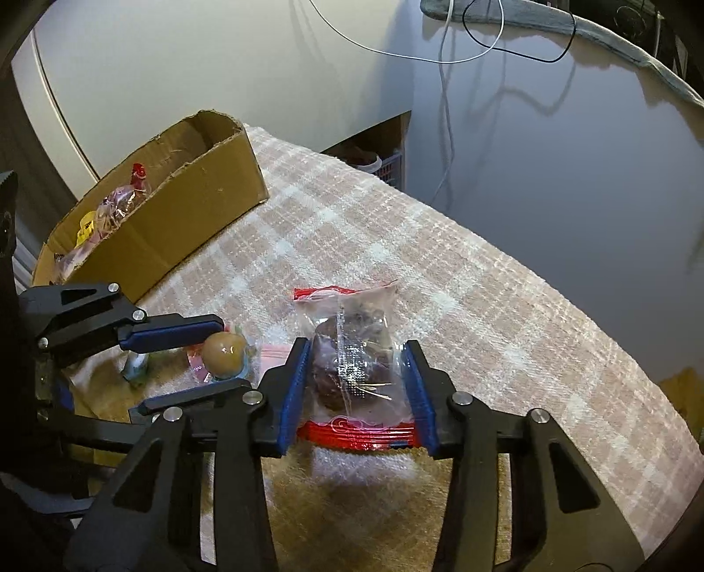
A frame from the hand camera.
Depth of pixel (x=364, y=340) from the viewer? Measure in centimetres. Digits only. 10.6
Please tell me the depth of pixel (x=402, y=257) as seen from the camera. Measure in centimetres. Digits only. 16.0
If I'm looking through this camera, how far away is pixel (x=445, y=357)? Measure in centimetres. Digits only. 12.4
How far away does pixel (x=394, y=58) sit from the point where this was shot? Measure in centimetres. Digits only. 42.5
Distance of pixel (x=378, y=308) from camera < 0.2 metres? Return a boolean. True
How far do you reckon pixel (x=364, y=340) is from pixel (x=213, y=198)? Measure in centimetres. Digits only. 14.7
